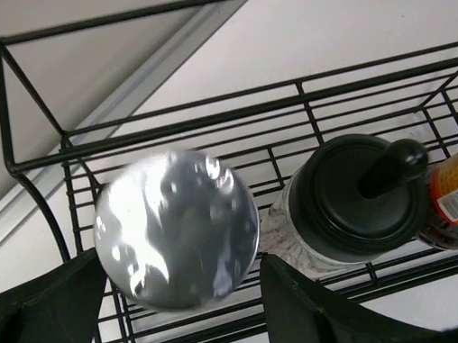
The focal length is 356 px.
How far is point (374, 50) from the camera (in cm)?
49.2
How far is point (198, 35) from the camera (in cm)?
50.4
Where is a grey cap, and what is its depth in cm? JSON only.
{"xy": [175, 228], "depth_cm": 12.4}
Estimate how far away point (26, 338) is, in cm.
8.4
